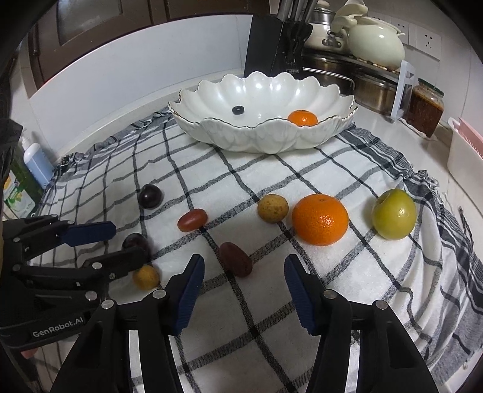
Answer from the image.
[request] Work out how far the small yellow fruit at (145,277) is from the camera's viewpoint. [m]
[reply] around 0.127 meters
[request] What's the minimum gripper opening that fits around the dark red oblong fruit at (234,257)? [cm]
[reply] around 2.0 centimeters
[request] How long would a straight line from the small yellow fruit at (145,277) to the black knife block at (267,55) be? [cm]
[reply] around 46.9 centimeters
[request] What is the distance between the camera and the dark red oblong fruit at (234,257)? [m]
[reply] around 0.137 meters
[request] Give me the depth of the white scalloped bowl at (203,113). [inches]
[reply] around 11.6 inches
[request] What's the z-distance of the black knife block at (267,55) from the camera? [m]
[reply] around 0.319 meters
